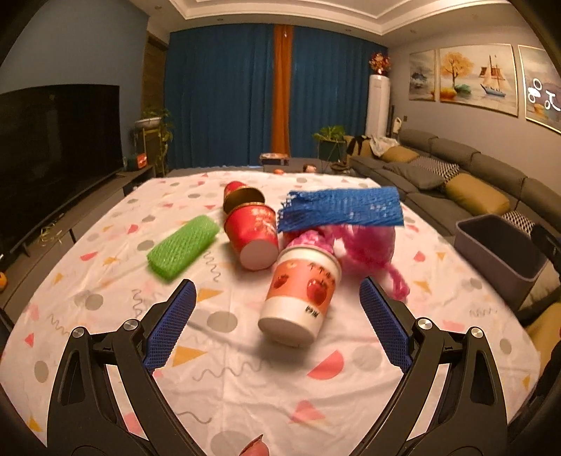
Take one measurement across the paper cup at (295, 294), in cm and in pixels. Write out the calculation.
True span ≈ 5.5 cm
Opposite edges: (270, 284), (328, 307)
Apparent span = √((328 − 270)² + (307 − 284)²) = 62 px
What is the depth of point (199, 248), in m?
0.30
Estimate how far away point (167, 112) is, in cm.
197.2
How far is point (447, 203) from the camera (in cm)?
134.0
